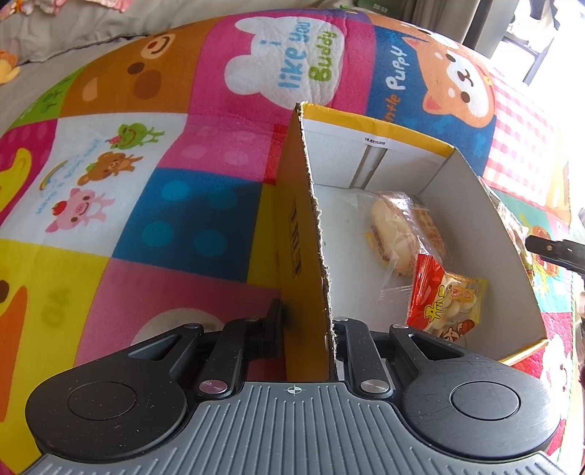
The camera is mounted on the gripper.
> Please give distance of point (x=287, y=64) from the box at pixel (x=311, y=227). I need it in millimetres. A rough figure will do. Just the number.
240
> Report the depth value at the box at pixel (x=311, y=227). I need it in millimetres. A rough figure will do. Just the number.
113
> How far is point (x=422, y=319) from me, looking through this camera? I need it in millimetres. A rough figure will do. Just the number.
151
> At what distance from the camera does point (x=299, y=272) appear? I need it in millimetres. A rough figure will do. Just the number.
123
